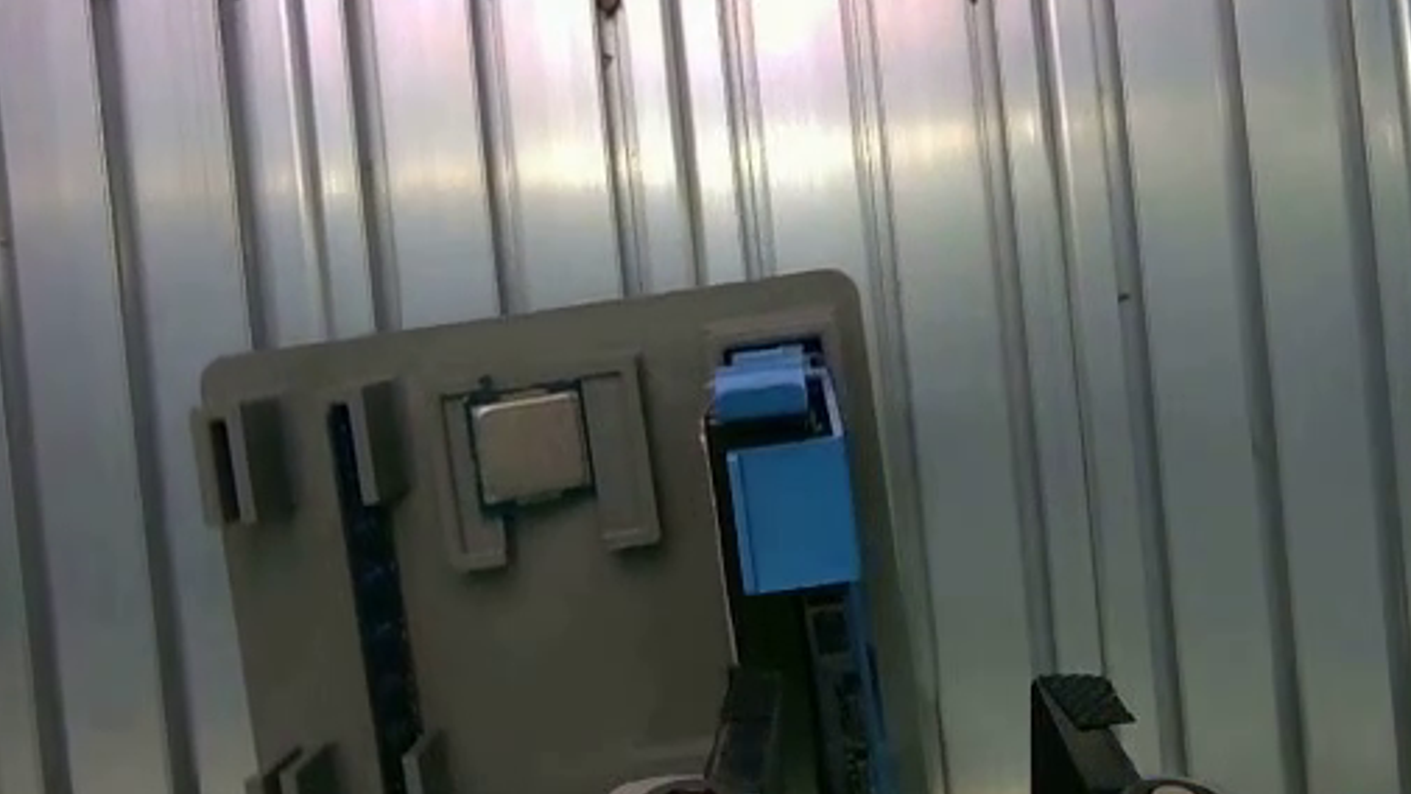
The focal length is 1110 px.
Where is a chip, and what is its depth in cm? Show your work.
Location: (532, 443)
Endpoints: (523, 393), (536, 501)
Size in the image = √((536 − 523)² + (501 − 393)²) = 109 px
True size ≈ 3.3 cm
Depth = focal length × true size ÷ size in the image = 1110 × 3.3 ÷ 109 = 33.6 cm
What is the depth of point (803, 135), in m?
0.360
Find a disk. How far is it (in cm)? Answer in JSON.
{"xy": [792, 524], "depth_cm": 19.8}
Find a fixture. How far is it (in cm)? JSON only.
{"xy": [543, 703], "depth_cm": 34.8}
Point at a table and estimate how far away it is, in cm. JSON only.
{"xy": [1297, 171], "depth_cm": 36.7}
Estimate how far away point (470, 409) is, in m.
0.336
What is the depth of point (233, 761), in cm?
35.2
